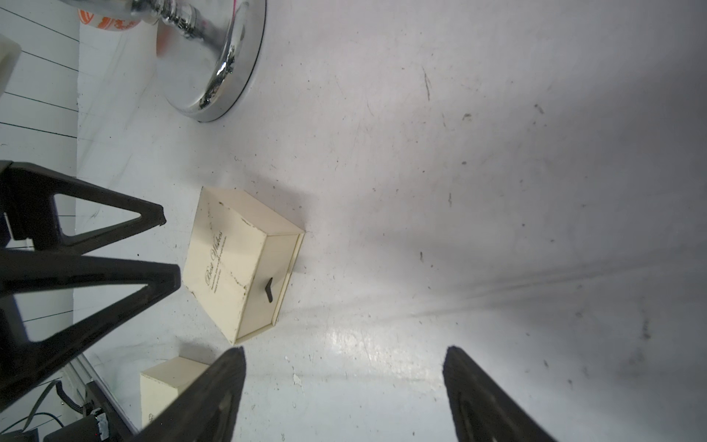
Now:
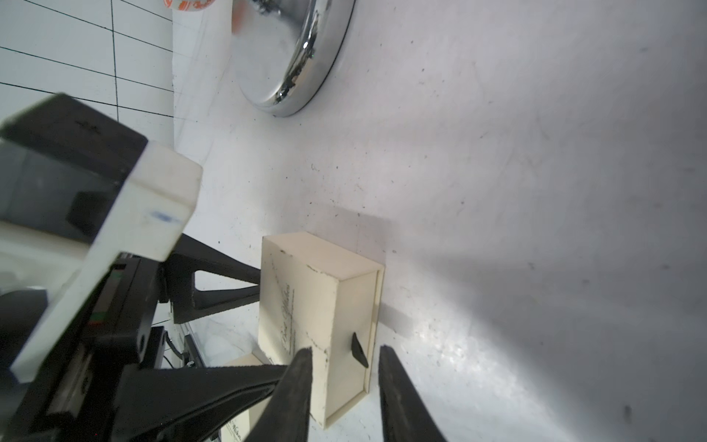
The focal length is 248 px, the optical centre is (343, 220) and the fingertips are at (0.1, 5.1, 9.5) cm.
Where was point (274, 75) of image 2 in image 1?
[199, 85]
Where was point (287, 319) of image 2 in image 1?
[214, 260]
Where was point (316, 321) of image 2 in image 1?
[241, 263]
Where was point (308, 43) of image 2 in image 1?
[227, 63]
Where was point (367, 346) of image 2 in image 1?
[279, 291]
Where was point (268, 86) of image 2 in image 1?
[193, 93]
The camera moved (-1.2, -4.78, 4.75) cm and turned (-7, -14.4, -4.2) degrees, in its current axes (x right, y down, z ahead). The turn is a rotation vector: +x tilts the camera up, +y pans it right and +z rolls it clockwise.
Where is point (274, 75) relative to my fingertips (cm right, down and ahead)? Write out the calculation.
Match in image 1: (199, 85)
Lens distortion: small
Corrected for the turn = (199, 85) rotated by (7, 14.4, 4.2) degrees = (276, 52)
Parallax in y = 52 - 75 = -23 px
Pixels from centre = 52 - 220 = -168 px
Depth = (focal length × move down - pixels from centre × move ahead) / parallax = (248 × (-4.78) - (-168) × 4.75) / (-23) = (-1185.44 - (-798)) / (-23) = -387.44 / (-23) = 16.8 cm
Right of the camera ≈ -4.6 cm
Down from the camera ≈ -9.2 cm
From the fingertips = (right, down, depth) - fingertips = (-4.6, -9.2, 16.8) - (0.1, 5.1, 9.5) = (-4.7, -14.3, 7.3) cm
Between the fingers? no
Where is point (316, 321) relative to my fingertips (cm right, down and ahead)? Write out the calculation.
Match in image 1: (241, 263)
Lens distortion: small
Corrected for the turn = (241, 263) rotated by (7, 14.4, 4.2) degrees = (308, 226)
Parallax in y = 226 - 321 = -95 px
Pixels from centre = 226 - 220 = 6 px
Depth = (focal length × move down - pixels from centre × move ahead) / parallax = (248 × (-4.78) - 6 × 4.75) / (-95) = (-1185.44 - 28.5) / (-95) = -1213.94 / (-95) = 12.8 cm
Right of the camera ≈ -1.4 cm
Down from the camera ≈ 4.9 cm
From the fingertips = (right, down, depth) - fingertips = (-1.4, 4.9, 12.8) - (0.1, 5.1, 9.5) = (-1.5, -0.2, 3.3) cm
Between the fingers? no
